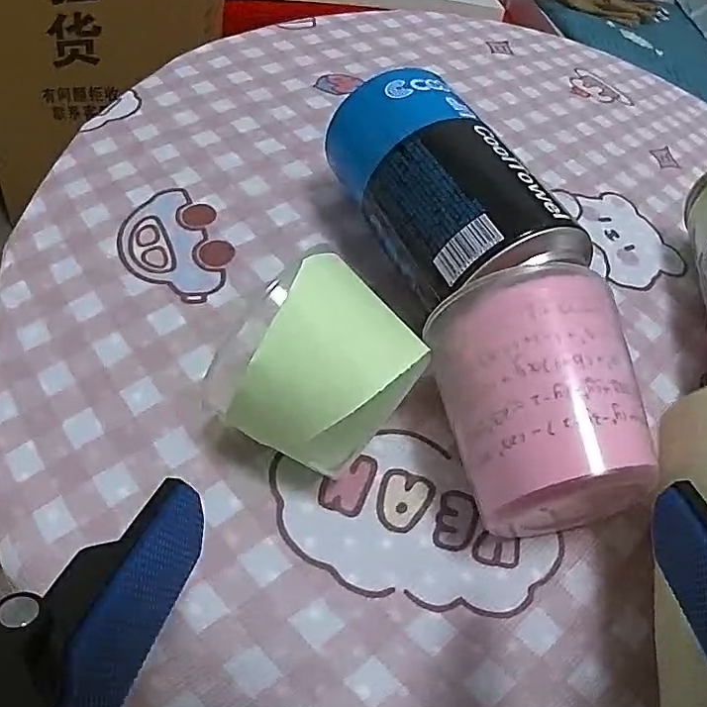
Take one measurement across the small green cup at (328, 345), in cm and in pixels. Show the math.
Real size ≈ 5.5 cm
Edge pixels: (241, 433), (378, 296)
Apparent size = √((378 − 241)² + (433 − 296)²) = 194 px
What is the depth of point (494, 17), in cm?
132.4
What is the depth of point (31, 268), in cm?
20.9
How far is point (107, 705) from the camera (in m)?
0.07
